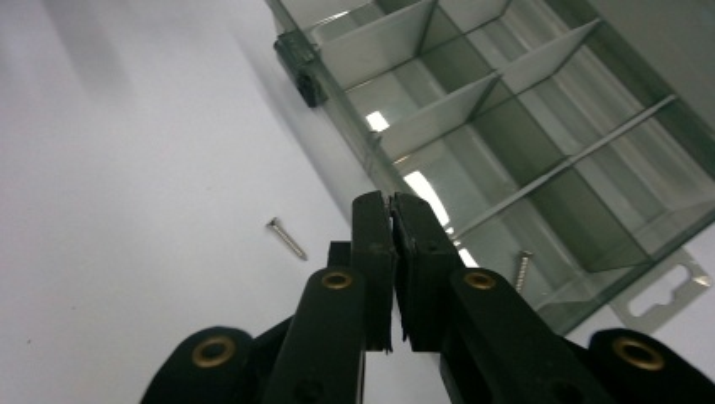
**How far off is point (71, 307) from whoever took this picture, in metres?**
0.160m or so.

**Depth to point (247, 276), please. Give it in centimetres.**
That's 16.8cm.

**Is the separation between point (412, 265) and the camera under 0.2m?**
Yes.

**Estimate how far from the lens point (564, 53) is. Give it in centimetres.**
Maybe 18.4cm.

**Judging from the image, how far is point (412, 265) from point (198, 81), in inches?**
approx 6.8in

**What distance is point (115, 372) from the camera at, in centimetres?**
About 15.3cm.

